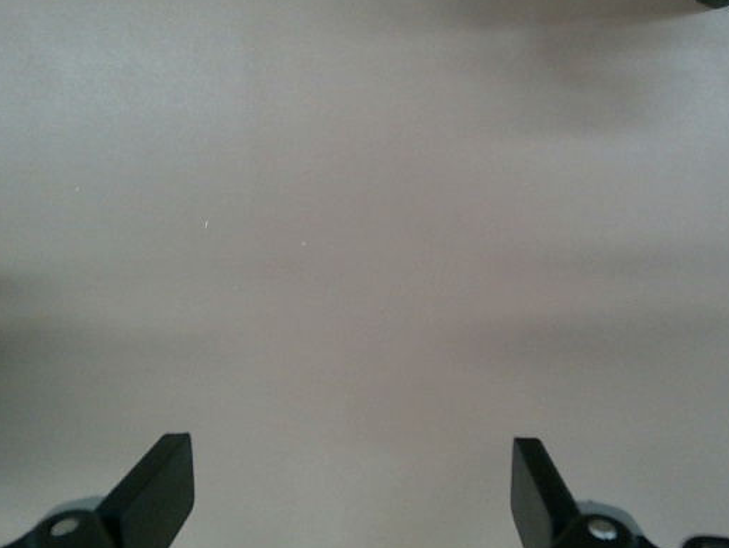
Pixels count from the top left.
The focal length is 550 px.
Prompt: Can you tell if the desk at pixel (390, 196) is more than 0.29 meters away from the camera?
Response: Yes

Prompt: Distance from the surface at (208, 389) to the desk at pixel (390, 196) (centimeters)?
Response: 28.3

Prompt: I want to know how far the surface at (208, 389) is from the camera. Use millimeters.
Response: 596

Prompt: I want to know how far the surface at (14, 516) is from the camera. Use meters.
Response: 0.642

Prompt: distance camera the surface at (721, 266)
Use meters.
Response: 0.543

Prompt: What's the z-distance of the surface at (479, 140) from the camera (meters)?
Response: 0.523

